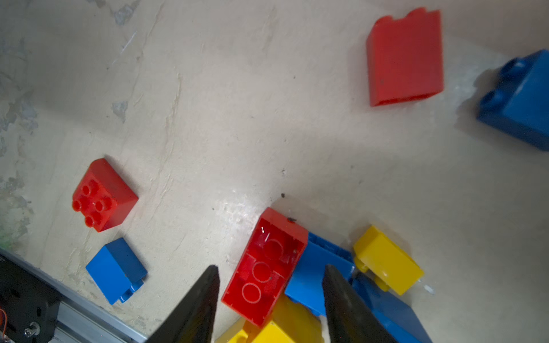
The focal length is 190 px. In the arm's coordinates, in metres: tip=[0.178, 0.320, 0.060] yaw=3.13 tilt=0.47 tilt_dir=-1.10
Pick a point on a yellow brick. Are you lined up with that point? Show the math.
Yellow brick: at (380, 256)
Where the gripper would land: (279, 252)
Offset right in the image: about 0.059 m
Offset up in the image: about 0.002 m
Image right, in the arm's axes = (cos(yaw), sin(yaw)) = (cos(3.13), sin(3.13)) = (-1.000, 0.012)
Image up, in the arm's axes = (-sin(yaw), cos(yaw)) = (-0.012, -1.000)
Move = offset right * image right + offset up * image up = 0.059 * (-1.000, 0.012) + 0.002 * (-0.012, -1.000) = (-0.059, -0.001) m
New position = tip + move = (0.178, 0.320) + (-0.059, -0.001) = (0.119, 0.319) m
Distance to move = sqrt((-0.059)^2 + (-0.001)^2) = 0.059 m
Lined up (within 0.02 m)? 0.059 >= 0.02, so no
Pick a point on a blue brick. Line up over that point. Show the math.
Blue brick: at (323, 253)
Where the gripper would land: (279, 252)
Offset right in the image: about 0.027 m
Offset up in the image: about 0.000 m
Image right, in the arm's axes = (cos(yaw), sin(yaw)) = (cos(3.13), sin(3.13)) = (-1.000, 0.012)
Image up, in the arm's axes = (-sin(yaw), cos(yaw)) = (-0.012, -1.000)
Move = offset right * image right + offset up * image up = 0.027 * (-1.000, 0.012) + 0.000 * (-0.012, -1.000) = (-0.027, 0.000) m
New position = tip + move = (0.178, 0.320) + (-0.027, 0.000) = (0.151, 0.320) m
Distance to move = sqrt((-0.027)^2 + 0.000^2) = 0.027 m
Lined up before moving (within 0.02 m)? 0.027 >= 0.02, so no
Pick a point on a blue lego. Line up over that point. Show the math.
Blue lego: at (115, 268)
Where the gripper would land: (279, 252)
Offset right in the image: about -0.138 m
Offset up in the image: about -0.029 m
Image right, in the arm's axes = (cos(yaw), sin(yaw)) = (cos(3.13), sin(3.13)) = (-1.000, 0.012)
Image up, in the arm's axes = (-sin(yaw), cos(yaw)) = (-0.012, -1.000)
Move = offset right * image right + offset up * image up = -0.138 * (-1.000, 0.012) + (-0.029) * (-0.012, -1.000) = (0.138, 0.027) m
New position = tip + move = (0.178, 0.320) + (0.138, 0.027) = (0.316, 0.347) m
Distance to move = sqrt(0.138^2 + 0.027^2) = 0.141 m
Lined up before moving (within 0.02 m)? 0.141 >= 0.02, so no
